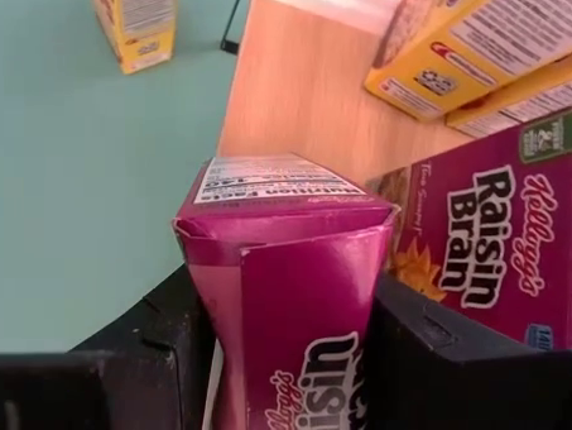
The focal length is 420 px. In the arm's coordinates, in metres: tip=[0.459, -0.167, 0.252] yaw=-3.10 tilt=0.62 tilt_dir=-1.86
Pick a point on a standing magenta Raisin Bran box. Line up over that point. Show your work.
Standing magenta Raisin Bran box: pixel (525, 248)
Where the gripper would land: (296, 269)
Offset right in the picture: about 0.068 m
Offset up in the picture: about 0.006 m
Picture right, in the arm's axes = (cos(yaw), sin(yaw)) = (cos(-3.10), sin(-3.10)) = (-0.999, -0.042)
Picture up, in the arm's axes = (-sin(yaw), cos(yaw)) = (0.042, -0.999)
Move = offset right * picture right + offset up * picture up = 0.068 * (-0.999, -0.042) + 0.006 * (0.042, -0.999) = (-0.068, -0.009) m
New position = tip + move = (0.459, -0.167) + (-0.068, -0.009) = (0.391, -0.176) m
Length of the move = sqrt((-0.068)^2 + (-0.009)^2) = 0.069 m
Lined up to begin with (within 0.02 m)? 0.069 >= 0.02, so no
